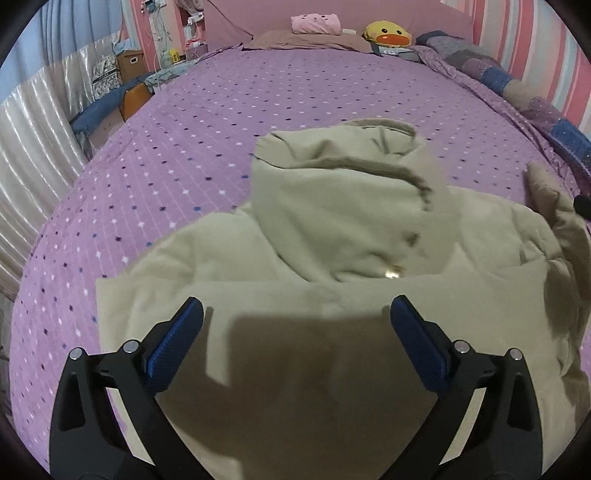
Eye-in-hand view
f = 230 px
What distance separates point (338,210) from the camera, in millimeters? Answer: 165 millimeters
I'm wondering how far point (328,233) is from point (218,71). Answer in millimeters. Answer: 843 millimeters
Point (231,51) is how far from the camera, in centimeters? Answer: 88.3 centimeters
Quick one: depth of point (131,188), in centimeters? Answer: 27.1 centimeters
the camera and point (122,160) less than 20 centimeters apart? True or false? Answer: False
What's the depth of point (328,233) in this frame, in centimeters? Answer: 16.7 centimeters
